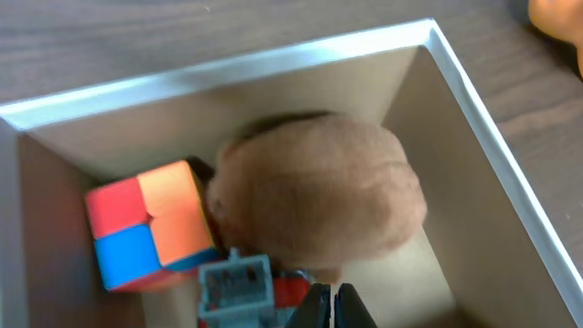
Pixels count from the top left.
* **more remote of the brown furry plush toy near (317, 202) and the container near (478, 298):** the container
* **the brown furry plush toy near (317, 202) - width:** 0.10 m
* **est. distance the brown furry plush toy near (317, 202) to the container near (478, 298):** 0.12 m
